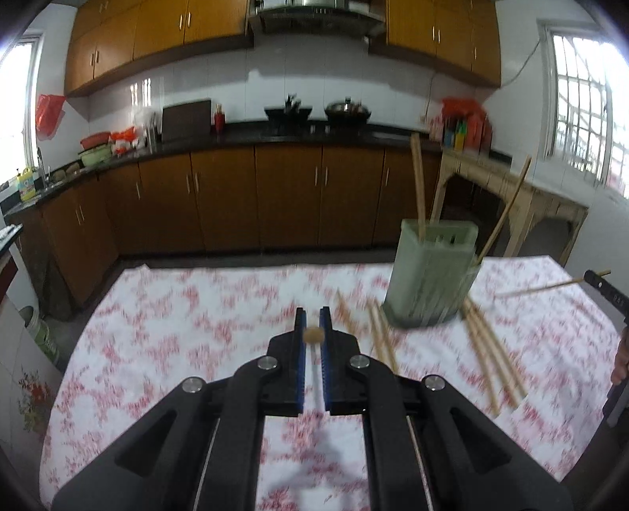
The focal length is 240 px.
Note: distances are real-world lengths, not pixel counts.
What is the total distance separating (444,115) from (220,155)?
1.798 m

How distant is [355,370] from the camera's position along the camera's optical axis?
0.076m

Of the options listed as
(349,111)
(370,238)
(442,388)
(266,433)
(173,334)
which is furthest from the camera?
(370,238)

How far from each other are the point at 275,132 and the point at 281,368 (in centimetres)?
156.1

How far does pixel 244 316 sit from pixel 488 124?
2217mm

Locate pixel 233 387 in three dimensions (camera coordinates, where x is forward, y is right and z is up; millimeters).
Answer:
(65, -25, -41)

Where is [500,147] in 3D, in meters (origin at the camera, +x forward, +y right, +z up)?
(1.446, 1.565, 0.903)

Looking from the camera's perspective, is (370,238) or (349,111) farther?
(370,238)

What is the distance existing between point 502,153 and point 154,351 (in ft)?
7.718

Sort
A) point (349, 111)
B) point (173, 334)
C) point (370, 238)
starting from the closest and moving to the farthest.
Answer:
point (173, 334) < point (349, 111) < point (370, 238)

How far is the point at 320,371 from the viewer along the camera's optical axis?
0.877 ft

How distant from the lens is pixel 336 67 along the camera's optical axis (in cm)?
142.7

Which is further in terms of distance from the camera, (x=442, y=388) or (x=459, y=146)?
(x=459, y=146)

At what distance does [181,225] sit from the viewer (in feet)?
4.517

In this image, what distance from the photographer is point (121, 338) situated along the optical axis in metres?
0.262

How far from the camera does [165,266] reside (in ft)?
4.698

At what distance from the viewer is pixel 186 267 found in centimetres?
143.5

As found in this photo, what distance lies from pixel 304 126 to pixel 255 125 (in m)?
0.450

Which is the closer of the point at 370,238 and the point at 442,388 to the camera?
the point at 442,388

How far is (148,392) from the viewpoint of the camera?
0.206m

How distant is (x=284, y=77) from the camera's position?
143.0 centimetres

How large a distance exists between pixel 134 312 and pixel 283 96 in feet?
5.742

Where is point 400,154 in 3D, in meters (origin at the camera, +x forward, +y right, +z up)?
(1.319, 0.523, 0.610)
